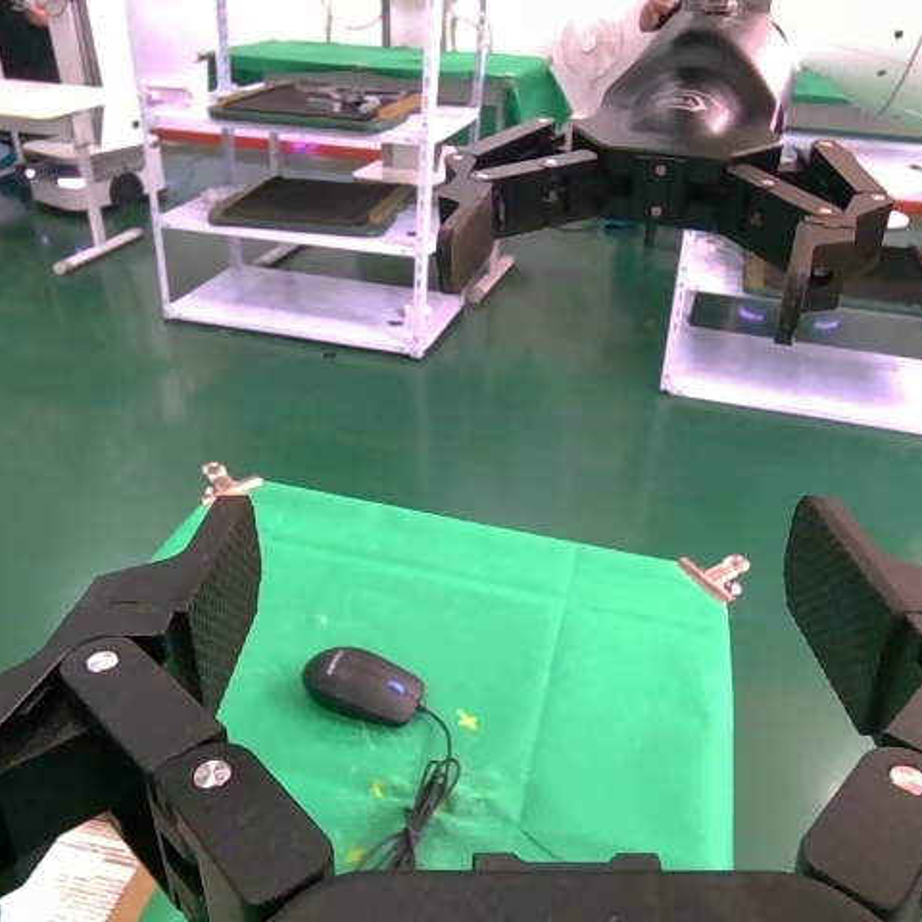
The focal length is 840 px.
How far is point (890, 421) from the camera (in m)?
2.265
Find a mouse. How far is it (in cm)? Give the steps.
Location: (358, 682)
Edges: (305, 666), (420, 704)
Size in pixels = √((420 - 305)² + (704 - 666)²) = 121 px
Actual size ≈ 9.8 cm
Depth = focal length × actual size / size in pixels = 840 × 9.8 / 121 = 68.0 cm
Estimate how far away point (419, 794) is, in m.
0.623
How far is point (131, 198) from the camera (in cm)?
348.0
